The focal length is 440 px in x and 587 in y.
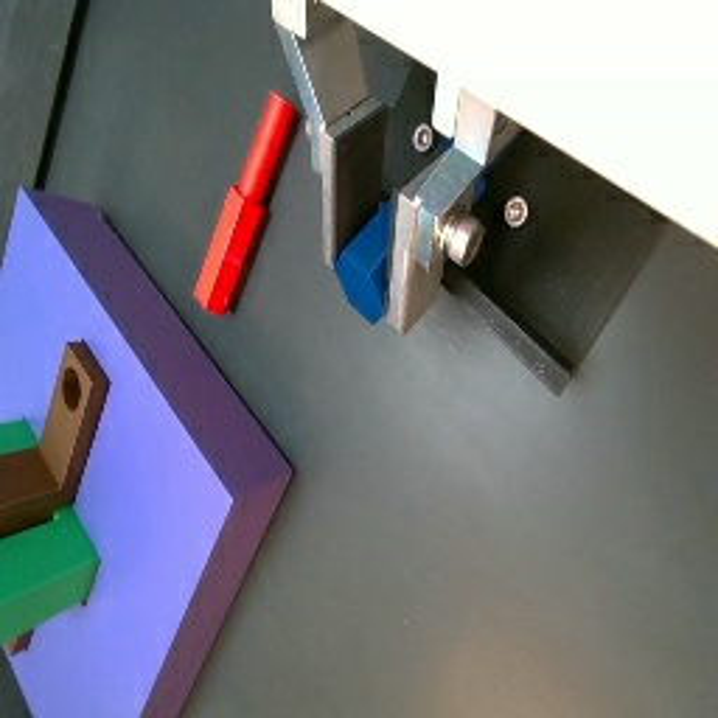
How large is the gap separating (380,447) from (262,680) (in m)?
0.14

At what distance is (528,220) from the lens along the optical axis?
7.37 inches

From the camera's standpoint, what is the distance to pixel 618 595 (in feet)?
0.60

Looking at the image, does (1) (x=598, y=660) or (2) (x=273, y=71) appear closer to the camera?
(1) (x=598, y=660)

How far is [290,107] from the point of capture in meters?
0.24

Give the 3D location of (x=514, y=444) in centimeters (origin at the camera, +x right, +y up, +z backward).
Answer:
(7.5, -2.8, -20.0)

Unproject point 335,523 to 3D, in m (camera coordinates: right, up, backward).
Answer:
(-0.009, -0.068, -0.247)

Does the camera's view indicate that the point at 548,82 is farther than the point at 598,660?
No

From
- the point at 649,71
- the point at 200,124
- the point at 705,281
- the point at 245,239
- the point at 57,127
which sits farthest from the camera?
the point at 57,127

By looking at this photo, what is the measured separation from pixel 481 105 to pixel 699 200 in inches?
1.94

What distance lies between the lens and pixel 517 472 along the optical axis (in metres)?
0.20

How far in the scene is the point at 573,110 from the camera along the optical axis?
65 mm

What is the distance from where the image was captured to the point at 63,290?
0.891 ft

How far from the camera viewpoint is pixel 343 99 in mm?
133

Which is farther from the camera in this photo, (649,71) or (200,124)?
(200,124)

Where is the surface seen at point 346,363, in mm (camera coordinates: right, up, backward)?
(-2, 0, -240)

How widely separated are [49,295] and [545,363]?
0.960 feet

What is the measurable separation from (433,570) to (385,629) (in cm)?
3.9

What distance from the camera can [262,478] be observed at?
23.4 cm

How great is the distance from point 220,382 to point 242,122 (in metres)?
0.12

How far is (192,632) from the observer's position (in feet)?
0.83

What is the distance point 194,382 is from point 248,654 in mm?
137

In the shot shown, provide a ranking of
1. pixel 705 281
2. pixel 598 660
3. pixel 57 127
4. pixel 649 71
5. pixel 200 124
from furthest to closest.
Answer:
pixel 57 127, pixel 200 124, pixel 598 660, pixel 705 281, pixel 649 71
